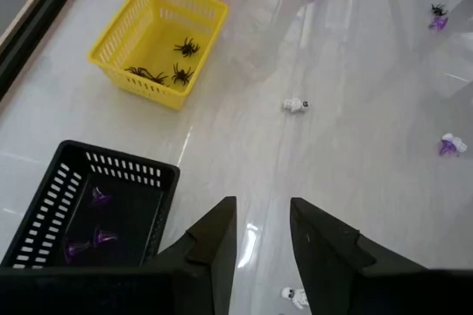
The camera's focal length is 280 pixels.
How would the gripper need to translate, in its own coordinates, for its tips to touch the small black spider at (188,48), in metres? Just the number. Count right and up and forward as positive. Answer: (-0.079, 0.067, 0.315)
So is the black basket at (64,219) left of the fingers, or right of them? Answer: left
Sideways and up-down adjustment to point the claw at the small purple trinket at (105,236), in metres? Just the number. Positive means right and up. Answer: (-0.144, -0.113)
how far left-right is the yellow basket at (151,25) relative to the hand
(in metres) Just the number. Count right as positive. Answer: -0.130
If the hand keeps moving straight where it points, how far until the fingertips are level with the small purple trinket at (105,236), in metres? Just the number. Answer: 0.142
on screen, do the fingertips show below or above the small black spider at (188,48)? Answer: below
